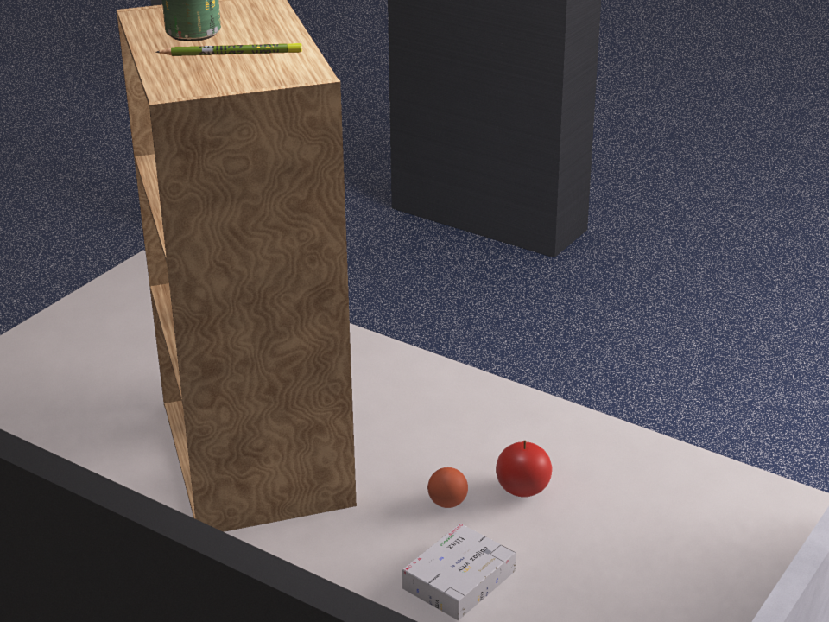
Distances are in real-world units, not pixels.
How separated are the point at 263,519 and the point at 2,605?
60.1cm

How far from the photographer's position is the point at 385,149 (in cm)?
408.6

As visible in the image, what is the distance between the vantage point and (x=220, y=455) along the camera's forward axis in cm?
147.0

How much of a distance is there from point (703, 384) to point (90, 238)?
156.6 cm

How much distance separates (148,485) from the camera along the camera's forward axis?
5.210 feet

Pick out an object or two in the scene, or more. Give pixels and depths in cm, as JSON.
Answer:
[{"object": "box", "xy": [458, 571], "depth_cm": 142.7}, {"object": "ball", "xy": [447, 487], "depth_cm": 152.4}]

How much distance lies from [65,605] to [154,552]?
0.116 m

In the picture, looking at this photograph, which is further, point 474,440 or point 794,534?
point 474,440

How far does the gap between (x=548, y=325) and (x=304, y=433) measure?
73.01 inches

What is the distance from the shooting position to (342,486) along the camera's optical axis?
153.5cm

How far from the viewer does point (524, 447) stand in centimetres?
154.5

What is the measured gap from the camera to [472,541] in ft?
4.806

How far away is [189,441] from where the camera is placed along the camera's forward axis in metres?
1.451

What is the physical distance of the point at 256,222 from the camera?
1.349 m

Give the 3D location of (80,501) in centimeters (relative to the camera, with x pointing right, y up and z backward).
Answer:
(-18.9, -10.8, -82.8)

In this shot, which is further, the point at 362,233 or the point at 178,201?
the point at 362,233

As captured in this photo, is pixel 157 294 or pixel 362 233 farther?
pixel 362 233

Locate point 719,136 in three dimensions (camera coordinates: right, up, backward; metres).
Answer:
(0.861, 0.491, -4.134)
